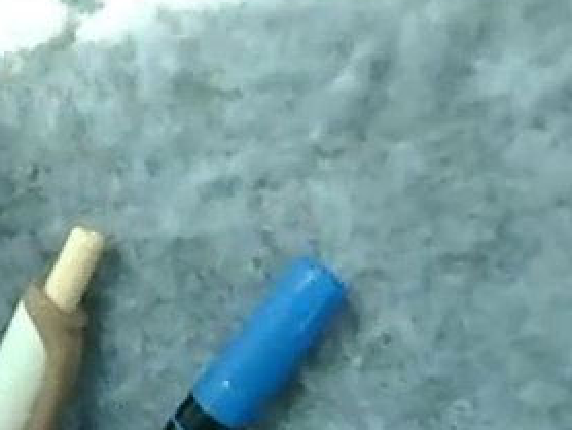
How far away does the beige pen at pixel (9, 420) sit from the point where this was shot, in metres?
Roughly 0.134m from the viewpoint.

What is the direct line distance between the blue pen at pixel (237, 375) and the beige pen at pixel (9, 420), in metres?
Just about 0.036m.

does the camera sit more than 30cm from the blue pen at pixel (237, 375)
No

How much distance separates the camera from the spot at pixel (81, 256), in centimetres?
I'd say 13.5cm.

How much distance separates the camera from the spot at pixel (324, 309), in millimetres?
Estimated at 131mm.

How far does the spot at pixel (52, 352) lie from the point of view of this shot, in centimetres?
That's 13.3cm.

